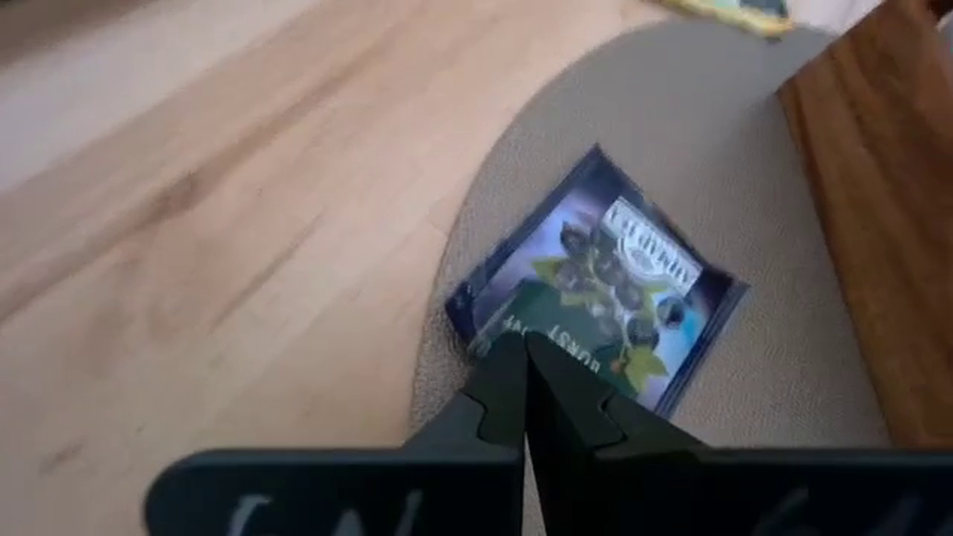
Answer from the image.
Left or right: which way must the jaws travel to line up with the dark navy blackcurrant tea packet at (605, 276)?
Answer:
Right.
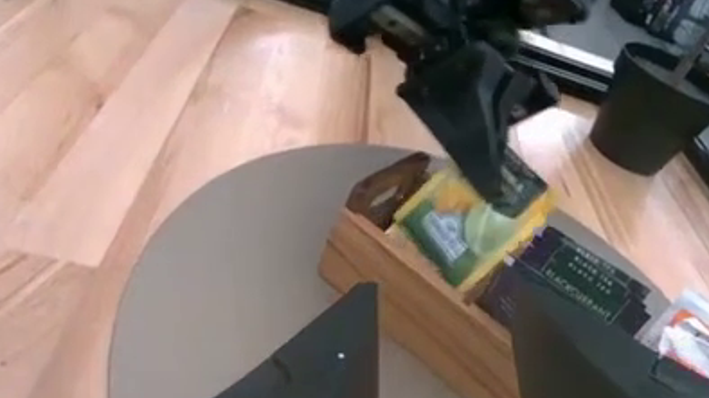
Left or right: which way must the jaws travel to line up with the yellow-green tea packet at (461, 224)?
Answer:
Right.
